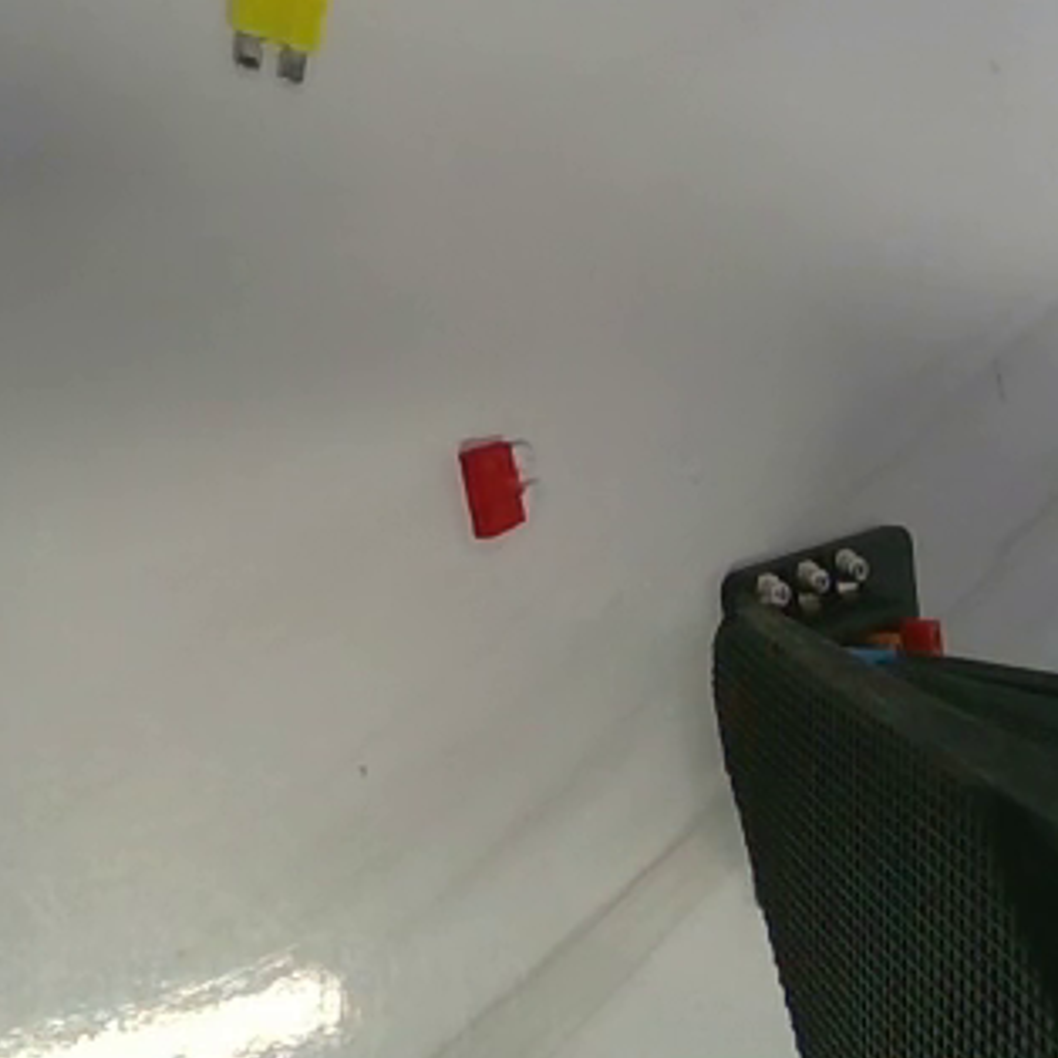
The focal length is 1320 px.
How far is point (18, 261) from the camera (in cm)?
22.5
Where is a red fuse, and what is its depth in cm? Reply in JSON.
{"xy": [493, 480], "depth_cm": 27.8}
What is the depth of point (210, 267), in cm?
24.4
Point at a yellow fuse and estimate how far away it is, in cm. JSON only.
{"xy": [277, 8], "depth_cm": 25.2}
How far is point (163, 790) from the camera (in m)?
0.239
